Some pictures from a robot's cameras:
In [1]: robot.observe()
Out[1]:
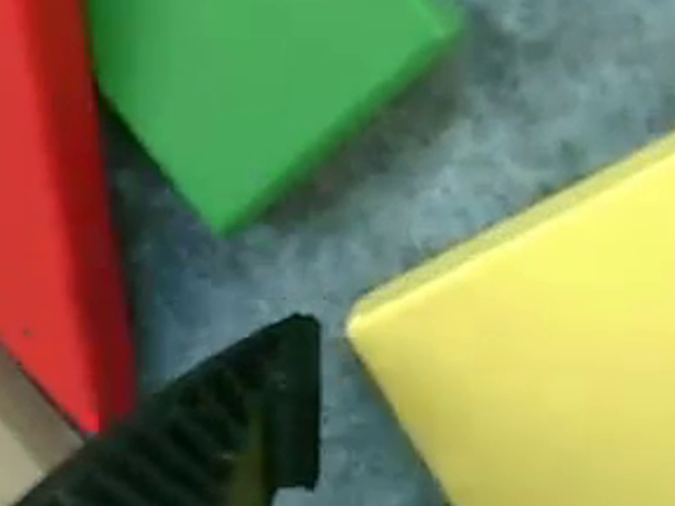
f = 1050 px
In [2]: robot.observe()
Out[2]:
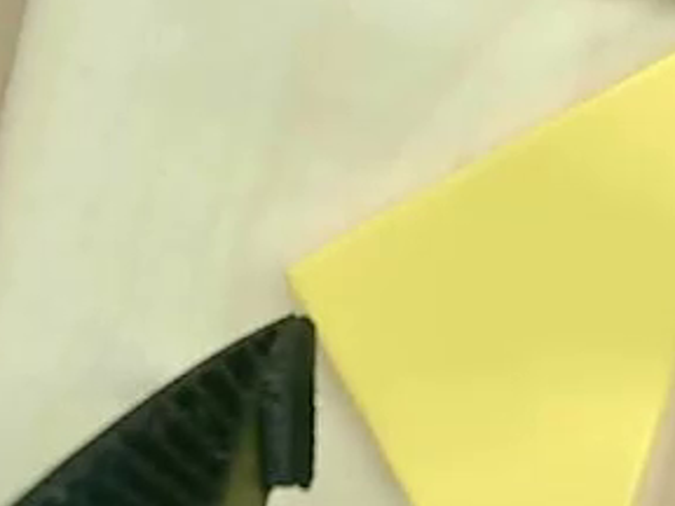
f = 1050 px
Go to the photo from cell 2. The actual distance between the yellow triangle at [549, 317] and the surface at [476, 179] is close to 19 millimeters.
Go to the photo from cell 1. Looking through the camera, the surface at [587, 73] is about 108 millimeters away.
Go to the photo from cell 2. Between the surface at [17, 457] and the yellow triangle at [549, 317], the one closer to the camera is the yellow triangle at [549, 317].
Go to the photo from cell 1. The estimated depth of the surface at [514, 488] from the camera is 118 millimeters.
